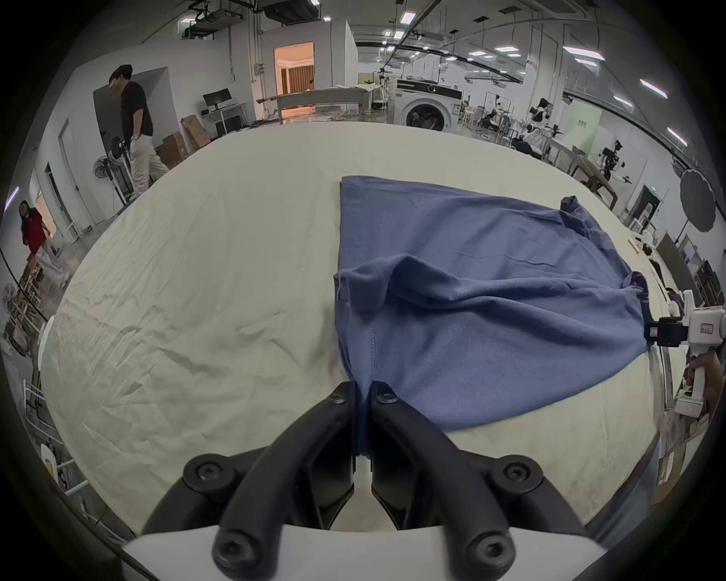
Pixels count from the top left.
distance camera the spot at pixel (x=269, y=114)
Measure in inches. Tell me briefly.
The depth of the spot at pixel (x=269, y=114) is 177.3 in.
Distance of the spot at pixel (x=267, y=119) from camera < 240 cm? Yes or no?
No.
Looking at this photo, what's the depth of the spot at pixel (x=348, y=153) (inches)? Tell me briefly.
The spot at pixel (x=348, y=153) lies at roughly 15.8 in from the camera.
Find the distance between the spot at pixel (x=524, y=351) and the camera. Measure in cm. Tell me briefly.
Looking through the camera, the spot at pixel (x=524, y=351) is about 15.9 cm away.
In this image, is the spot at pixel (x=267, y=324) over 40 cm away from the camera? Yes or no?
No.
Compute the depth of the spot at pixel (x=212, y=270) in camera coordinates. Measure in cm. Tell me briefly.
The distance between the lens and the spot at pixel (x=212, y=270) is 18.8 cm.
